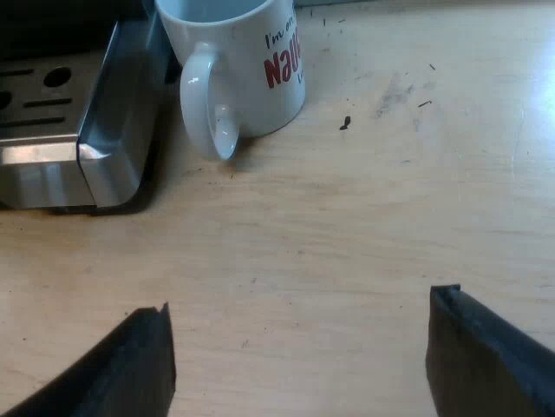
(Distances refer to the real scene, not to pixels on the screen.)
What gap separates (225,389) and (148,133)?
0.175 m

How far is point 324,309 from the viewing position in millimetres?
295

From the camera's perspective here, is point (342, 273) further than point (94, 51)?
No

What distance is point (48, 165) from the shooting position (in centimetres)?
31.6

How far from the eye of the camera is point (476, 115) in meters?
0.354

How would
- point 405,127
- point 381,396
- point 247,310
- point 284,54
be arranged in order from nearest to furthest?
1. point 381,396
2. point 247,310
3. point 284,54
4. point 405,127

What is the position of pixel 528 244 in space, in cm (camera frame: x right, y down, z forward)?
(13.6, 1.5, 29.8)

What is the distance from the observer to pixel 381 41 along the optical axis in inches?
15.96

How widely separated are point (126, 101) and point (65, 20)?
9.7 cm

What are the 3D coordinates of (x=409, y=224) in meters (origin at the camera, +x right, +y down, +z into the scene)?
(0.074, 0.004, 0.316)

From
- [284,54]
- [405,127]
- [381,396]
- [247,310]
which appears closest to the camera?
[381,396]

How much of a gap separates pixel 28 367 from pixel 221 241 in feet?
0.426

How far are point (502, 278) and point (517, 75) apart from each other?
15.8 centimetres

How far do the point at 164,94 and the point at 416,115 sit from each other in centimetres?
19.0

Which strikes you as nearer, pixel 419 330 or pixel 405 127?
pixel 419 330

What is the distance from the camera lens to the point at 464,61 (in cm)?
38.2

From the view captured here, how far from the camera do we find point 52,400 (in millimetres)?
75

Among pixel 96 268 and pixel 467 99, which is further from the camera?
pixel 467 99

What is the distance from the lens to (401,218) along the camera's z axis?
1.049 feet

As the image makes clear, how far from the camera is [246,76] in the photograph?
326 millimetres

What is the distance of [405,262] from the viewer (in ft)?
0.995

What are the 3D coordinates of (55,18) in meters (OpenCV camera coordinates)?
(-0.164, -0.142, 0.380)

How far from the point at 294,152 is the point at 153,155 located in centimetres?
10.1
